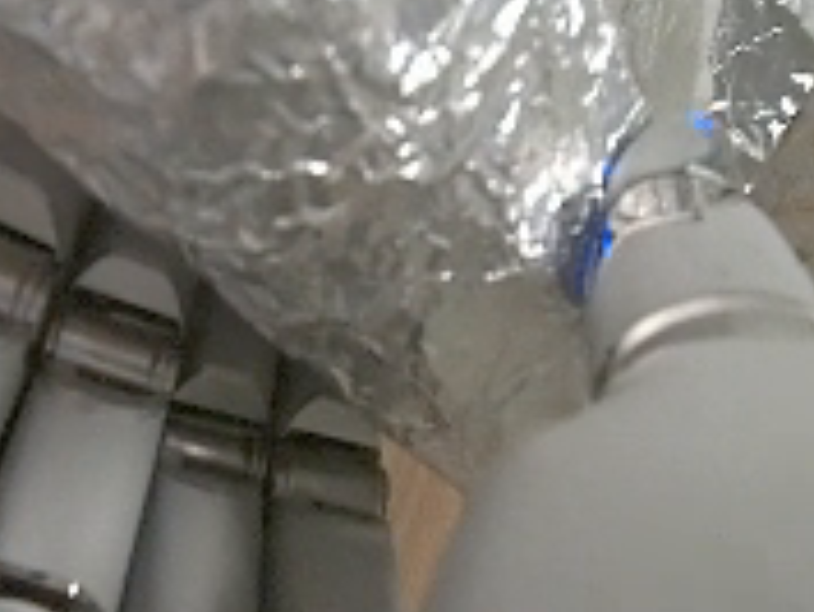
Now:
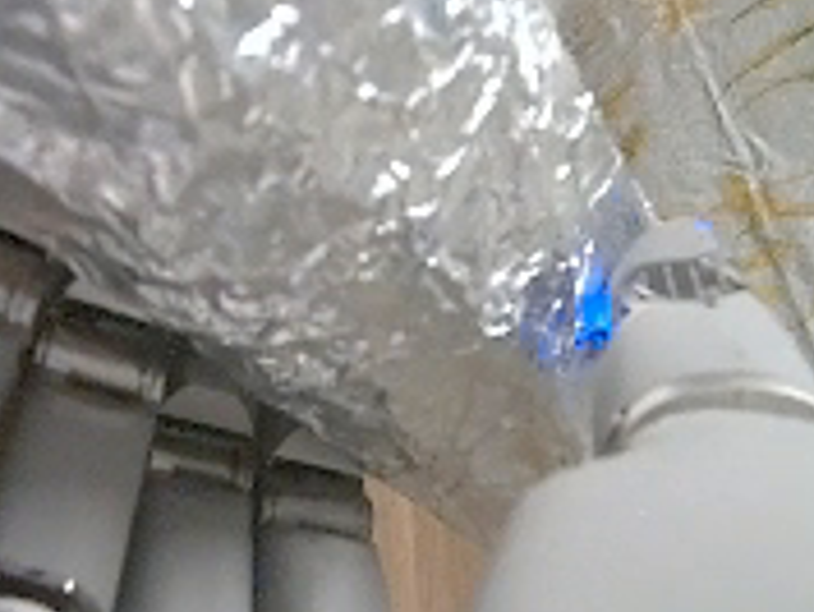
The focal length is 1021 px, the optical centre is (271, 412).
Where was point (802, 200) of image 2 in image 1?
out of view
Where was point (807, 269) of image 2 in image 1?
out of view
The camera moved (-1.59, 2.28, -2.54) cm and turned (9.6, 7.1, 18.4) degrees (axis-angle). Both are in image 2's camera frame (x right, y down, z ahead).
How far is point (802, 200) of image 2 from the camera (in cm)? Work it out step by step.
In image 1: out of view, so can't triangulate
Estimated depth ≈ 53.7 cm
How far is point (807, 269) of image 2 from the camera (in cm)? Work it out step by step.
In image 1: out of view, so can't triangulate
Estimated depth ≈ 52.0 cm
